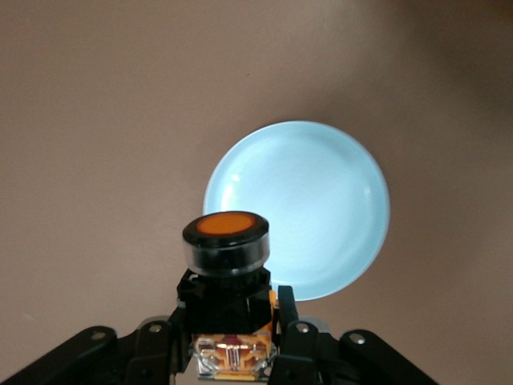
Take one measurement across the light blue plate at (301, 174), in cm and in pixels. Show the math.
Actual span ≈ 18.3 cm
Opposite edges: (245, 138), (366, 268)
Span in pixels = √((366 - 245)² + (268 - 138)²) = 178 px
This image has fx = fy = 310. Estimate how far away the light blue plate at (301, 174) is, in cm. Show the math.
Depth = focal length · actual span / span in pixels = 310 · 18.3 / 178 = 31.9 cm
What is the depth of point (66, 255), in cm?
34.3
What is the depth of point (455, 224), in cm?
33.4
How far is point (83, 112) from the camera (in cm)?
31.8
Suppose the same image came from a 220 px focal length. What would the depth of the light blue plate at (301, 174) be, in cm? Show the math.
Depth = focal length · actual span / span in pixels = 220 · 18.3 / 178 = 22.6 cm
